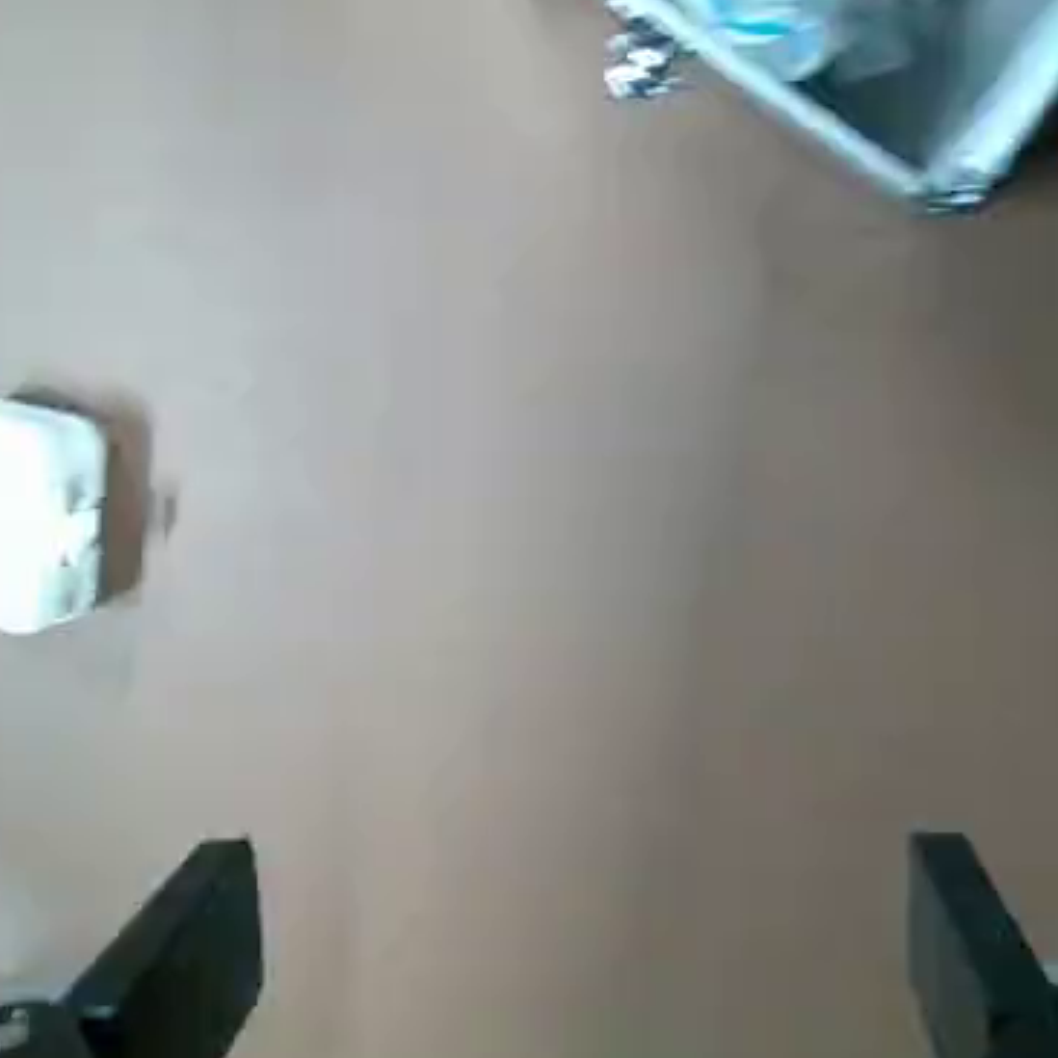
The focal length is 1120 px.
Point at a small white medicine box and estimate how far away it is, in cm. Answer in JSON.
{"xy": [18, 515], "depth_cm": 55.0}
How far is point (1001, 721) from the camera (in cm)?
52.8
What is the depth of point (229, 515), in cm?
57.4
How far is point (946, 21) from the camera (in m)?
0.469
